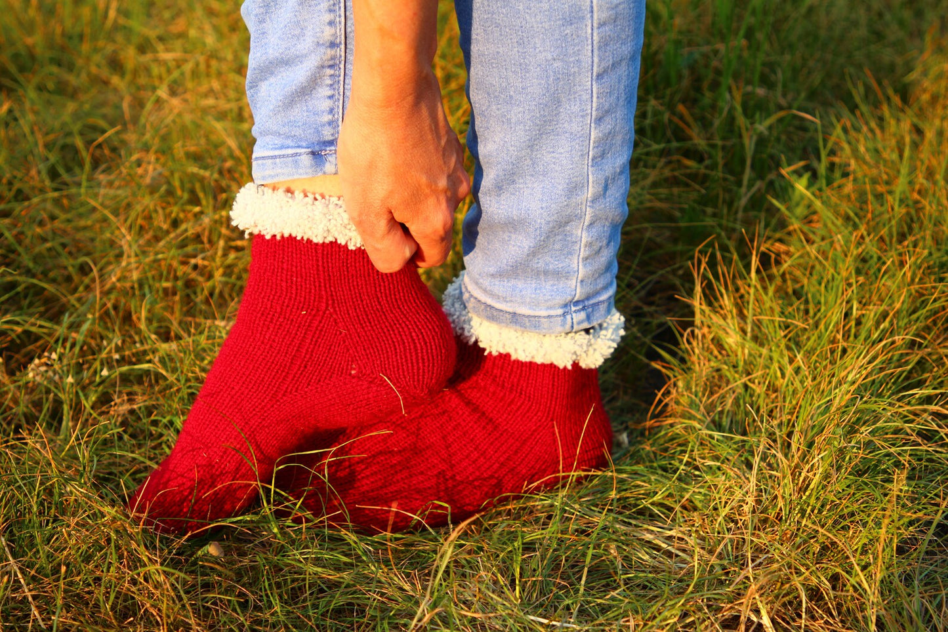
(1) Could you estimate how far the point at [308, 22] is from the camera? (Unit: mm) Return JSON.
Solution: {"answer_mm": 637}
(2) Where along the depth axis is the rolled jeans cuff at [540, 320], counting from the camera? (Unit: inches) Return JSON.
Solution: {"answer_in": 27.8}
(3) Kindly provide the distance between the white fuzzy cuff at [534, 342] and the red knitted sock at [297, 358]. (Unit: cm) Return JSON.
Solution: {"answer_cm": 16.4}
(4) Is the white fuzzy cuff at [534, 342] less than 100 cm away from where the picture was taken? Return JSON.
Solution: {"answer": true}
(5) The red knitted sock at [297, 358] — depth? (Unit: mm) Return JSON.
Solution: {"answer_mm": 718}
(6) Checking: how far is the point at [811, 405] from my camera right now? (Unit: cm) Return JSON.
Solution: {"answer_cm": 72.1}
